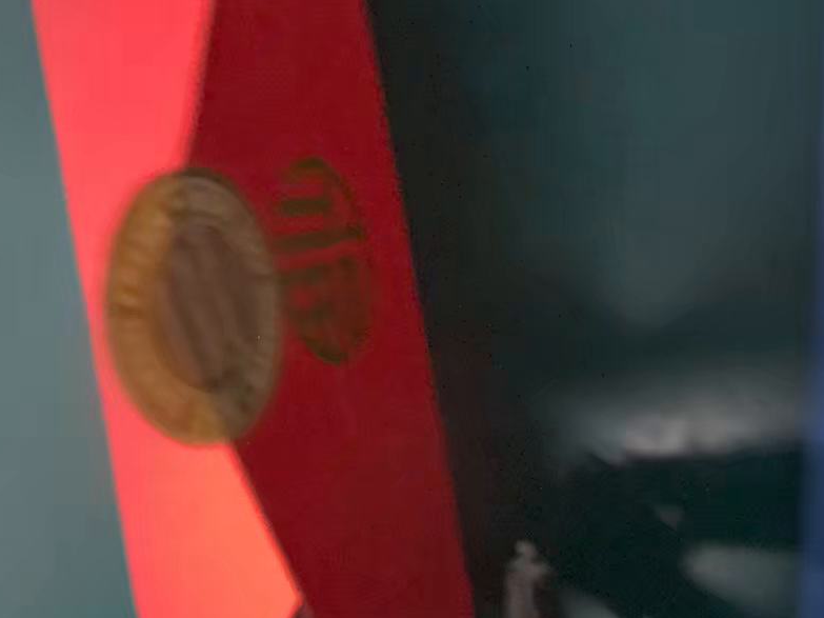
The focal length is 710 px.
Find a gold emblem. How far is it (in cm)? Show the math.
Pixel: (323, 259)
Opposite edges: (310, 158), (334, 365)
Apparent span = sqrt((334 - 310)**2 + (365 - 158)**2) = 208 px
Actual span ~ 2.3 cm
Depth = focal length * actual span / apparent span = 710 * 2.3 / 208 = 7.9 cm
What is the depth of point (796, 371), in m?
0.081
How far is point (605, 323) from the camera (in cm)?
9.5
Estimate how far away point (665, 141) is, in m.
0.088
